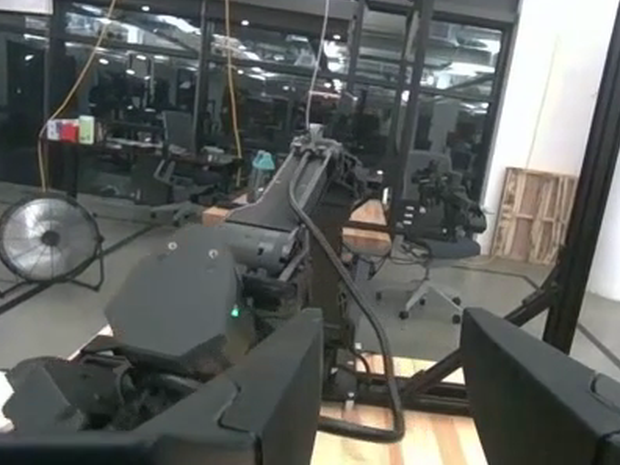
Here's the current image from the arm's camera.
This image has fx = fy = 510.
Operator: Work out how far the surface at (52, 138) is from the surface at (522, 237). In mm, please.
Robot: about 4104 millimeters
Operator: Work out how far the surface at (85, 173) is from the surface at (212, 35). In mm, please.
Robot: about 1550 millimeters
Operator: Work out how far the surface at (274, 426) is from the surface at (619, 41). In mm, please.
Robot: about 808 millimeters
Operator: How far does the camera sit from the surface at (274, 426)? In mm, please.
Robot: about 62 millimeters
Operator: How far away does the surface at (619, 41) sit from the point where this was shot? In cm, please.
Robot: about 67.5 centimeters
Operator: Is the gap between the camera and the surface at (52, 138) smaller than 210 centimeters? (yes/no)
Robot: no
